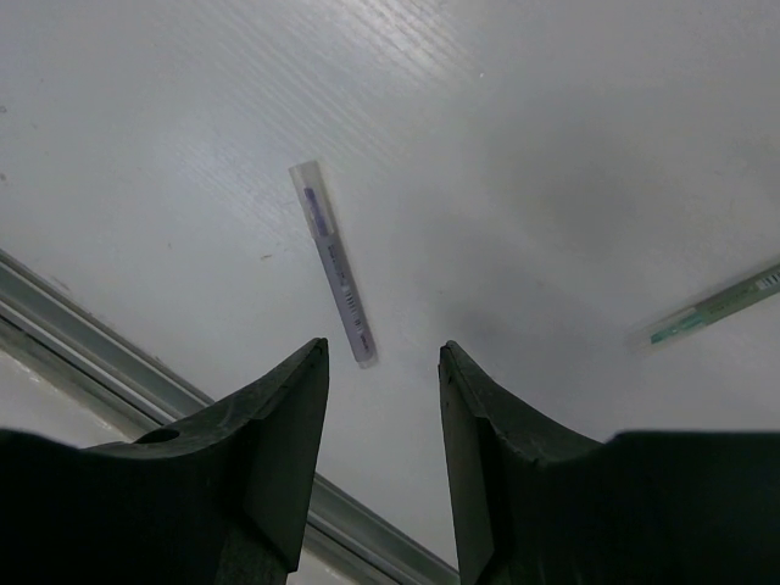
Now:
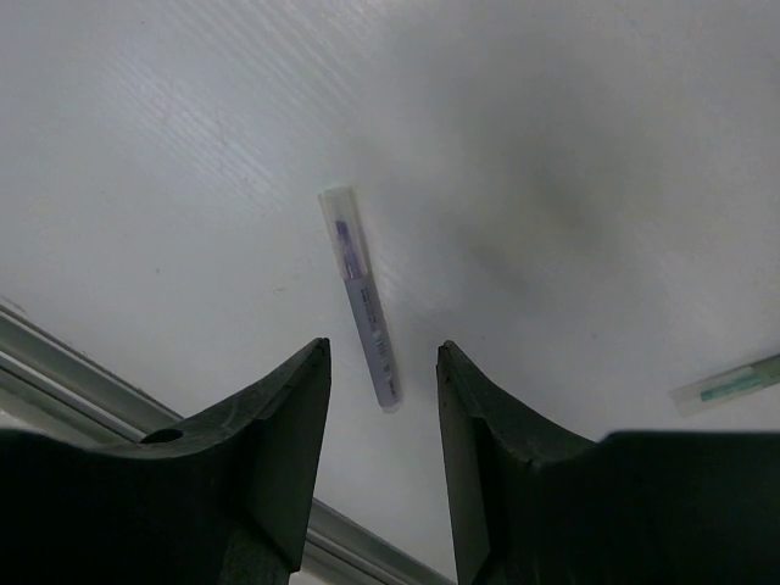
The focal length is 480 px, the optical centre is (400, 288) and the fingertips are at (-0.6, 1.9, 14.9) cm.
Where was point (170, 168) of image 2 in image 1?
[176, 157]
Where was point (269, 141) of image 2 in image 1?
[251, 128]
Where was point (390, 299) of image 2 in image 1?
[355, 255]
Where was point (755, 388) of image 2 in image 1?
[698, 326]
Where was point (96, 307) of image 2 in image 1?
[117, 278]
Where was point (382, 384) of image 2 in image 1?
[355, 338]
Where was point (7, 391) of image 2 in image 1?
[38, 360]
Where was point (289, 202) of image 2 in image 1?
[268, 177]
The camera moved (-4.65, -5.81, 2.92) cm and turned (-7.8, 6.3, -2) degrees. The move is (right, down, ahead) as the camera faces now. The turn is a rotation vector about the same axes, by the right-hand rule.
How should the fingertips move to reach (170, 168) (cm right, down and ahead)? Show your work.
Match in image 1: (176, 157)
Lens distortion: small
Without the rotation = (176, 157) rotated by (7.8, -6.3, 2) degrees = (101, 63)
Parallax in y = 63 - 168 = -105 px
Pixels from centre = 63 - 288 = -225 px
Depth = (focal length * move down - pixels from centre * move ahead) / parallax = (480 * (-5.81) - (-225) * 2.92) / (-105) = (-2788.8 - (-657)) / (-105) = -2131.8 / (-105) = 20.3 cm
Right of the camera ~ -9.9 cm
Down from the camera ~ -5.1 cm
From the fingertips = (right, down, depth) - fingertips = (-9.9, -5.1, 20.3) - (-0.6, 1.9, 14.9) = (-9.3, -7.0, 5.4) cm
Would closing now pinch that exact spot? no
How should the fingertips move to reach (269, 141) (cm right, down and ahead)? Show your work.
Match in image 1: (251, 128)
Lens distortion: small
Without the rotation = (251, 128) rotated by (7.8, -6.3, 2) degrees = (187, 36)
Parallax in y = 36 - 141 = -105 px
Pixels from centre = 36 - 288 = -252 px
Depth = (focal length * move down - pixels from centre * move ahead) / parallax = (480 * (-5.81) - (-252) * 2.92) / (-105) = (-2788.8 - (-735.84)) / (-105) = -2052.96 / (-105) = 19.6 cm
Right of the camera = (x - centre x) * depth / focal length = (269 - 400) * 19.6 / 480 = -5.3 cm
Down from the camera = (y - centre y) * depth / focal length = (141 - 288) * 19.6 / 480 = -6.0 cm
From the fingertips = (right, down, depth) - fingertips = (-5.3, -6.0, 19.6) - (-0.6, 1.9, 14.9) = (-4.7, -7.9, 4.7) cm
Would closing now pinch that exact spot? no
